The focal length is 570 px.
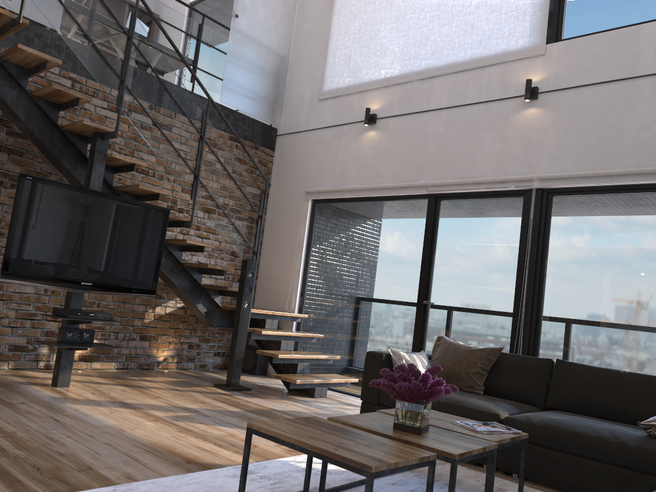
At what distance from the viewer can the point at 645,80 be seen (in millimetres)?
4292

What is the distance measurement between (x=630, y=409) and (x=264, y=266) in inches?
168

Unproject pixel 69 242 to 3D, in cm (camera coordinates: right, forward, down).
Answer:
(-191, 420, -9)

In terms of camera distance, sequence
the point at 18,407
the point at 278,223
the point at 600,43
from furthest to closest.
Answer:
the point at 278,223
the point at 600,43
the point at 18,407

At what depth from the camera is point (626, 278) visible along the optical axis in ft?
13.9

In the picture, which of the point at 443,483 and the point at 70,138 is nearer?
the point at 443,483

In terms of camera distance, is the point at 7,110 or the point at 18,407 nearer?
the point at 18,407

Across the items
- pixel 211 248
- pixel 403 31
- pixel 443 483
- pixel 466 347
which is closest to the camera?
pixel 443 483

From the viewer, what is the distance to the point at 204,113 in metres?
6.19

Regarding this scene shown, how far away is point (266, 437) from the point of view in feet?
7.30

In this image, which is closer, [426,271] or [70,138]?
[70,138]

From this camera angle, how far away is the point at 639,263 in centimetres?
421

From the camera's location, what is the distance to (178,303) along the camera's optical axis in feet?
19.8

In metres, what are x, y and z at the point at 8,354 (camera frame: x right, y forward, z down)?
(-2.69, 4.79, 0.84)

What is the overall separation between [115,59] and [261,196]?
1.80m

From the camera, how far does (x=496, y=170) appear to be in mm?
4983

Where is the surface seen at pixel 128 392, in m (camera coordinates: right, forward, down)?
(-1.57, 4.47, 1.08)

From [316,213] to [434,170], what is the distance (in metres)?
1.57

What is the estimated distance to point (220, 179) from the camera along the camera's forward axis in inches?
204

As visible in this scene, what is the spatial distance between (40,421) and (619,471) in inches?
125

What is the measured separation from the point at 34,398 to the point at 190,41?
4.04 m

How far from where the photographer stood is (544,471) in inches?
125

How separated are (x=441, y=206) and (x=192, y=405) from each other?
113 inches
